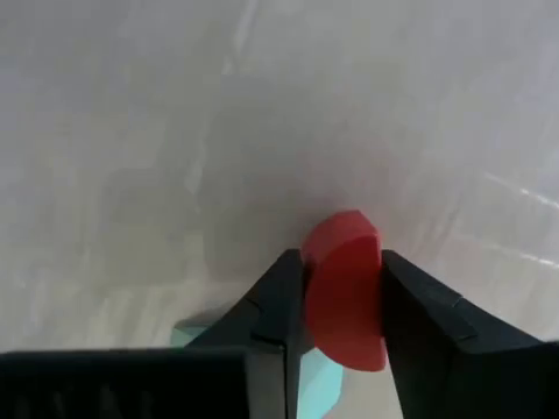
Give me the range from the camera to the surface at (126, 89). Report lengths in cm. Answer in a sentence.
The camera sees the surface at (126, 89) at a depth of 11.0 centimetres.

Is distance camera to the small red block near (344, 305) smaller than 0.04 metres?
no

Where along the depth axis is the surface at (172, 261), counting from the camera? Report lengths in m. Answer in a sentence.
In camera coordinates, the surface at (172, 261) has a depth of 0.121 metres.

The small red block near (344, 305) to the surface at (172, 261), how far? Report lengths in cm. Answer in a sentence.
The distance separating the small red block near (344, 305) and the surface at (172, 261) is roughly 5.7 centimetres.

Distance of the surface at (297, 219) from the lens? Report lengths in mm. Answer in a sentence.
The depth of the surface at (297, 219) is 119 millimetres.

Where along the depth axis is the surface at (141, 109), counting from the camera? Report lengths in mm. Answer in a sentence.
Along the camera's viewing axis, the surface at (141, 109) is 111 millimetres out.

